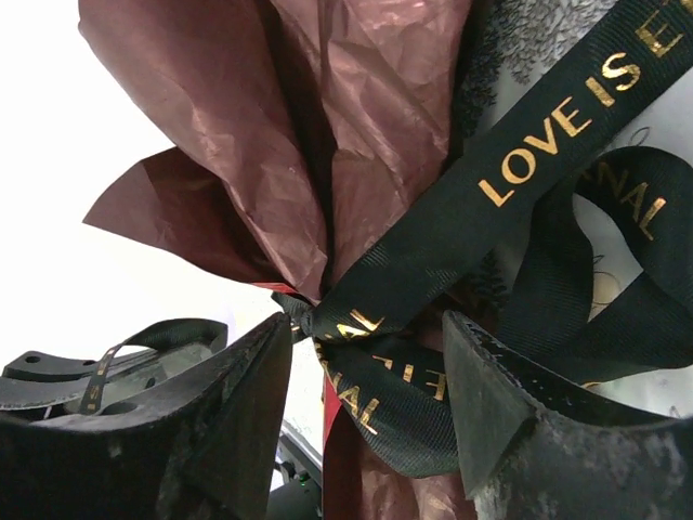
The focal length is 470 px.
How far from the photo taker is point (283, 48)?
16.1cm

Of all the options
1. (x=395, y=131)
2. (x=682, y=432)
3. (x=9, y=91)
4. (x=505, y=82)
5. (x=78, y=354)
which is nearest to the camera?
(x=682, y=432)

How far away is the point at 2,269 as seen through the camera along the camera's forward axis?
1.902ft

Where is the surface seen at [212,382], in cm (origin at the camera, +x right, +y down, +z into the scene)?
(-2.5, 2.3, 8.9)

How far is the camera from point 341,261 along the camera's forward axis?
0.154 metres

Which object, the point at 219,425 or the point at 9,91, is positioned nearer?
the point at 219,425

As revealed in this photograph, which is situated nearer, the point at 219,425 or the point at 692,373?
the point at 219,425

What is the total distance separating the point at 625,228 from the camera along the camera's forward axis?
12.5 centimetres

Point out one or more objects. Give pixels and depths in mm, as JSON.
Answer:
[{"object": "knot", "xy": [323, 314], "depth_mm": 146}]

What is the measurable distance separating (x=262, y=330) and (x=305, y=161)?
64 mm

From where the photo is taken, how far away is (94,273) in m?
0.625

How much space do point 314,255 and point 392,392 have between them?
0.051 meters

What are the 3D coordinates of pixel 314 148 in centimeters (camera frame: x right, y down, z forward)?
(-1.1, -3.8, 16.2)

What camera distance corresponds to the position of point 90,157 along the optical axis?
2.003 feet

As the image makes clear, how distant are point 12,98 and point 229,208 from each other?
1.815ft

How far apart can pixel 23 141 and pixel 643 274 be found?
67.0cm

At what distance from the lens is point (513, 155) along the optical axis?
115 millimetres

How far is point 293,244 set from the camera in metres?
0.153
